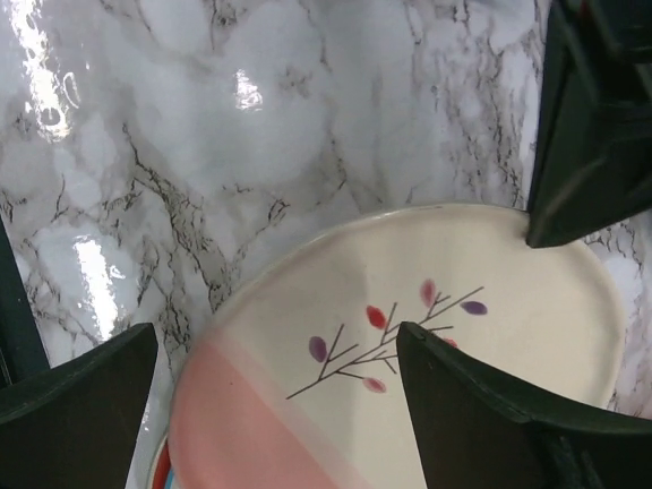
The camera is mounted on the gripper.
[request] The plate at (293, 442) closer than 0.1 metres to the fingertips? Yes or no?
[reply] Yes
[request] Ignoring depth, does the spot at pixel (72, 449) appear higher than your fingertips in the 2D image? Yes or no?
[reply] No
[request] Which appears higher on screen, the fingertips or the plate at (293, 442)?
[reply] The fingertips
